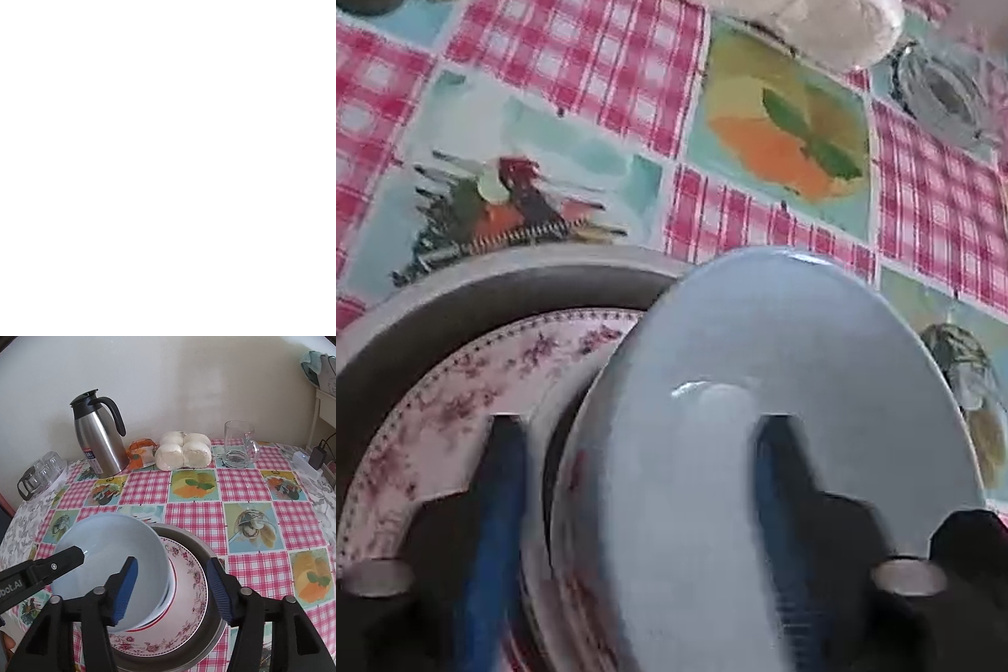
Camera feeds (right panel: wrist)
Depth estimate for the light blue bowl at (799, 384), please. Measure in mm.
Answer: 149 mm
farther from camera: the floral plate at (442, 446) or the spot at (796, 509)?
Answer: The floral plate at (442, 446)
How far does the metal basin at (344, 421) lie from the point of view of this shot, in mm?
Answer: 194 mm
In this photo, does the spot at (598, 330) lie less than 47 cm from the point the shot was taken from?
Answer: Yes
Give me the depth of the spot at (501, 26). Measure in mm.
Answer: 338 mm
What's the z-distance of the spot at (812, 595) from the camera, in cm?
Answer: 8.2 cm
